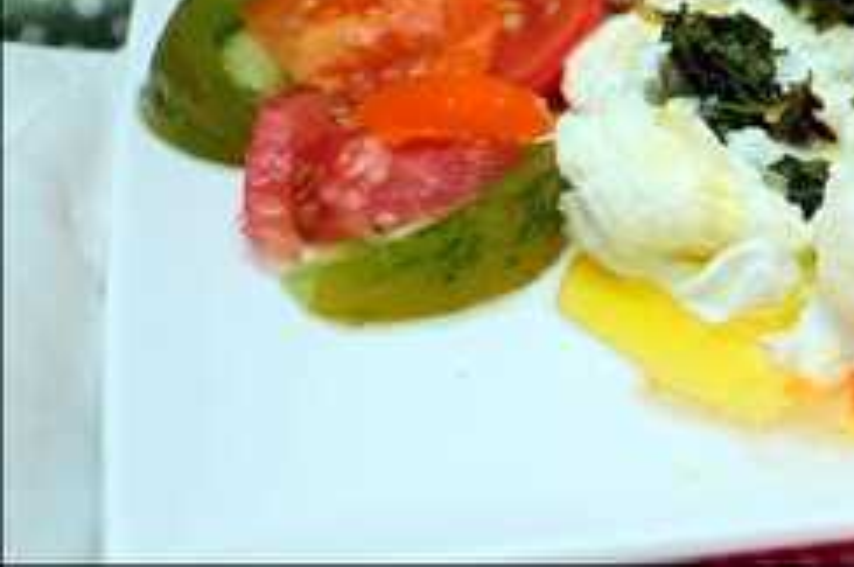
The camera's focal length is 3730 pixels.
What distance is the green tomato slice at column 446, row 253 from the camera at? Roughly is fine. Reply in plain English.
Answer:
The camera sees the green tomato slice at column 446, row 253 at a depth of 0.61 m.
